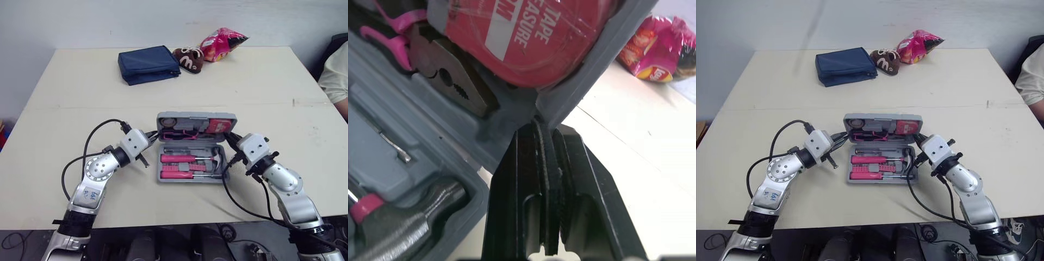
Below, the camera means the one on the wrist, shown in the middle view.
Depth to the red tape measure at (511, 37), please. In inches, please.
The red tape measure at (511, 37) sits about 2.7 inches away.
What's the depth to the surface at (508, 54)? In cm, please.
About 7.3 centimeters.
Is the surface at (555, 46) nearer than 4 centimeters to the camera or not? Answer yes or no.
no
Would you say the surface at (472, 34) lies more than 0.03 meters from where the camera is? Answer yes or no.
yes
